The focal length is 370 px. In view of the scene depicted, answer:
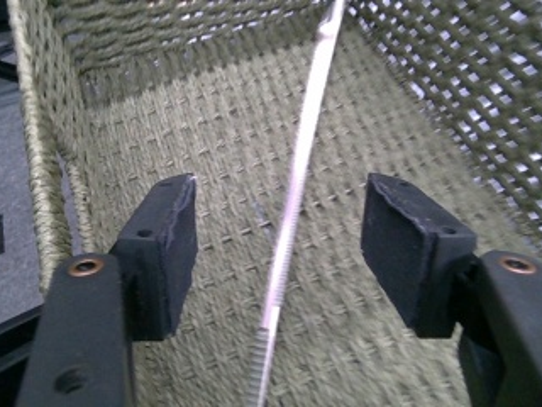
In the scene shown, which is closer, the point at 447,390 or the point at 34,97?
the point at 34,97

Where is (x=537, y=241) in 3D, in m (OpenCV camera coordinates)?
(0.172, 0.025, 0.242)

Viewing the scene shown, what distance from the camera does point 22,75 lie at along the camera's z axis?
157 mm

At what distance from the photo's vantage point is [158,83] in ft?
0.990

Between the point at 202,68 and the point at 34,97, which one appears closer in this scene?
the point at 34,97

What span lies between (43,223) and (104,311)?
0.273 ft

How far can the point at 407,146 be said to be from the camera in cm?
27.9

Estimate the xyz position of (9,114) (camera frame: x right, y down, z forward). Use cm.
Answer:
(-79.4, -27.0, 107.7)

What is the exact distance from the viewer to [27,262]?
87.4cm

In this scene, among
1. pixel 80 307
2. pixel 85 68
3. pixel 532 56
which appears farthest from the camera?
pixel 85 68

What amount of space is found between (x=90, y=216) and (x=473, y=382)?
0.170m

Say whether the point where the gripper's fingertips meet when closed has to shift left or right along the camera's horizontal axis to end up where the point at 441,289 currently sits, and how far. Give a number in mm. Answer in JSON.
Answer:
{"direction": "right", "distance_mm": 32}

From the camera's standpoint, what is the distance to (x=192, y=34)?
1.038 ft

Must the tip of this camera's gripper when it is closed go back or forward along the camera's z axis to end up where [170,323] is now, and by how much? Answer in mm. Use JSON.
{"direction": "back", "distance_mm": 30}

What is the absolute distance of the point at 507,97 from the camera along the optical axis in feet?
0.745

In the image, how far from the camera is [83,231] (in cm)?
16.6

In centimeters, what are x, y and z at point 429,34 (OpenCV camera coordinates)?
(11.3, -12.1, 26.6)

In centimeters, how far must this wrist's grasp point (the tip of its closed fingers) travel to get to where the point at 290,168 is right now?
15.9

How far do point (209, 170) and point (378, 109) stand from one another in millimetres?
143

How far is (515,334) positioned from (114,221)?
0.768 feet

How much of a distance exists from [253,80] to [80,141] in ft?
0.489

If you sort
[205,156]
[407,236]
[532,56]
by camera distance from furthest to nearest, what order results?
[205,156], [532,56], [407,236]

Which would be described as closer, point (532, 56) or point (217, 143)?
point (532, 56)

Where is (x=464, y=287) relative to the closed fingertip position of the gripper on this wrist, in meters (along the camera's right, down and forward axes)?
(0.035, 0.015, -0.034)

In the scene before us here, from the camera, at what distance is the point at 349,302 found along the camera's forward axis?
22.7 cm

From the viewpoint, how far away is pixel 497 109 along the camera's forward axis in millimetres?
236

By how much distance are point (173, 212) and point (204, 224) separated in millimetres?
160
